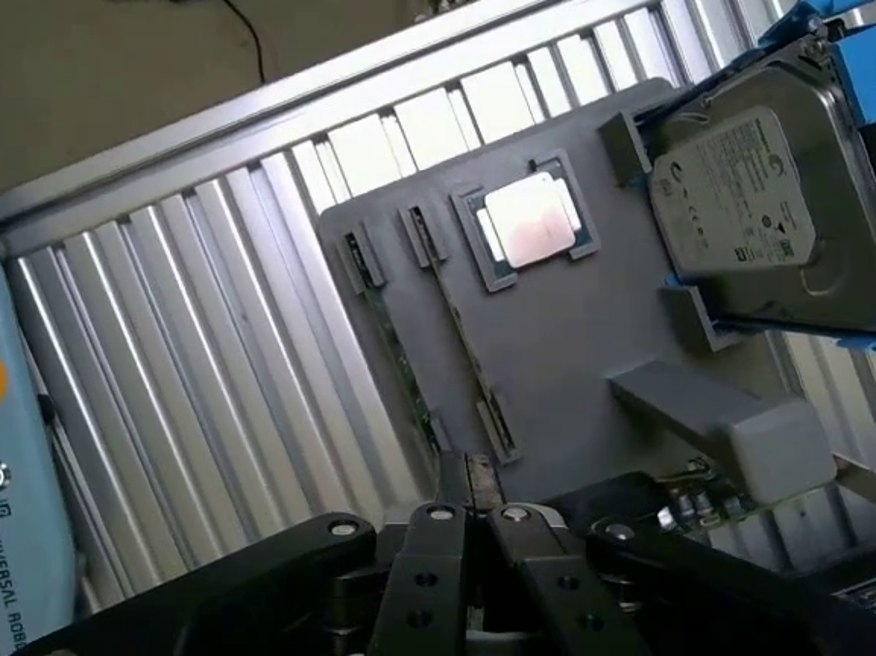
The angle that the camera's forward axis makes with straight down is 4 deg.
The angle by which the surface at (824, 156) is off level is 86 deg.
